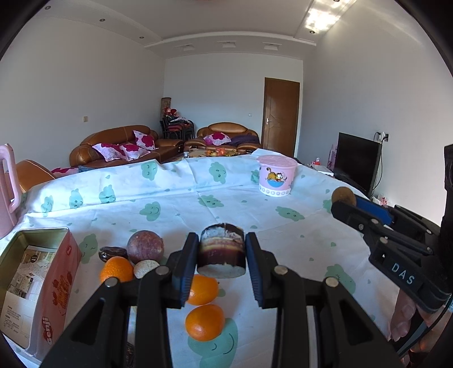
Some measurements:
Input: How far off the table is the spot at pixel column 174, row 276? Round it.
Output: roughly 4 in
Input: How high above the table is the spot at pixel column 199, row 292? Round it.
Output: roughly 1 in
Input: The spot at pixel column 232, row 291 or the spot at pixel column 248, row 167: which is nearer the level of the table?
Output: the spot at pixel column 232, row 291
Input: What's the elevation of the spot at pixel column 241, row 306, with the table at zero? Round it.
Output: roughly 0 in
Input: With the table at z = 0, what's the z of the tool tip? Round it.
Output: roughly 3 in
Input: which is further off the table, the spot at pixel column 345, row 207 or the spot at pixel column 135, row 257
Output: the spot at pixel column 345, row 207
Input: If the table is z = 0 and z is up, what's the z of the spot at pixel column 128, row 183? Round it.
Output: roughly 1 in
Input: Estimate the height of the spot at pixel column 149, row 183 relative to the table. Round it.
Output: roughly 1 in
